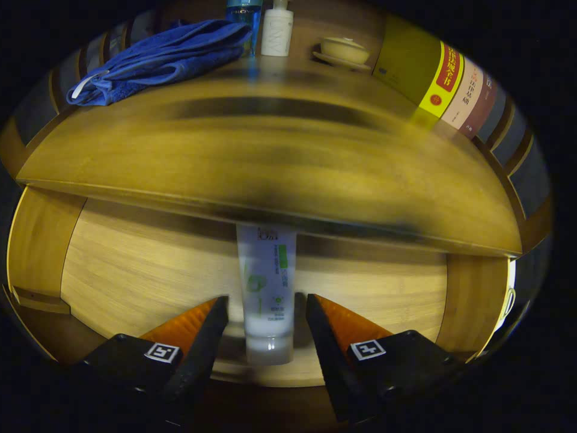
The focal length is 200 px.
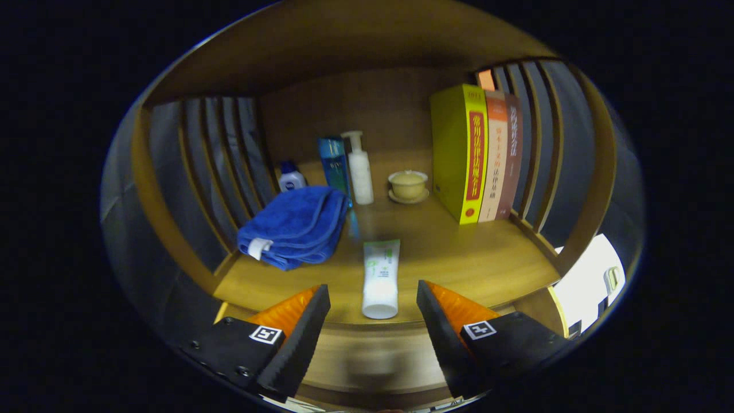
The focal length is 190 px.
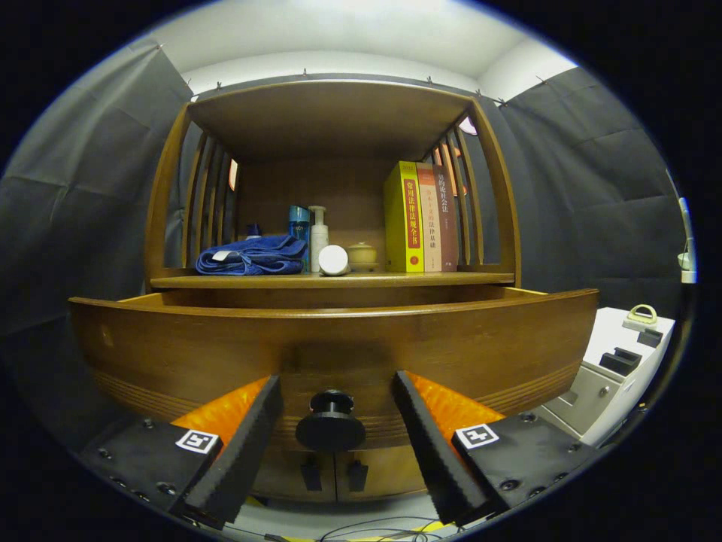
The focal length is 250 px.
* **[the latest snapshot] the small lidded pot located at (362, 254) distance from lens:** 0.58 m
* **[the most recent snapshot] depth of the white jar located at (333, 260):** 0.31 m
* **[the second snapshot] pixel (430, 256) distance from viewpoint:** 0.26 m
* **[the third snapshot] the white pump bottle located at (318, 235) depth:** 0.60 m
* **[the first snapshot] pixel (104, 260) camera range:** 0.12 m
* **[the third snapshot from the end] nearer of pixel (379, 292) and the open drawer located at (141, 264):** the open drawer located at (141, 264)
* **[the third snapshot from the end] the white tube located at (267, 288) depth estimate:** 0.11 m
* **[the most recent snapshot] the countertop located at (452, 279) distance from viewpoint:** 0.31 m
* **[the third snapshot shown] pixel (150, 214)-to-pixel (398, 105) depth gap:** 0.12 m
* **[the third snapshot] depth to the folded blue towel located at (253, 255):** 0.37 m
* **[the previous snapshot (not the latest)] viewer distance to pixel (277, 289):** 0.22 m
